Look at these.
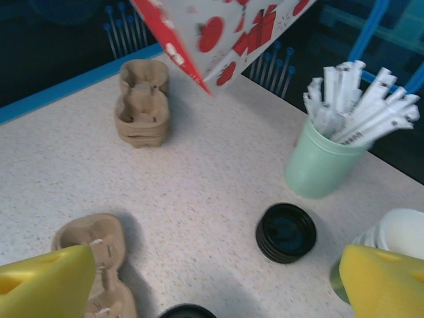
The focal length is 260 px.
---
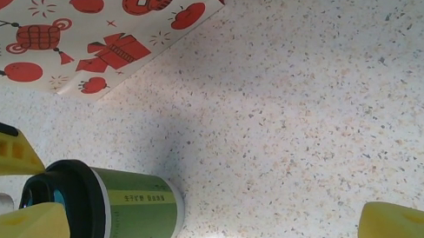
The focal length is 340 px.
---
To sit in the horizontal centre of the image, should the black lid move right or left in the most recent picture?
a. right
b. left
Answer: a
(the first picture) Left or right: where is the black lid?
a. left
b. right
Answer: b
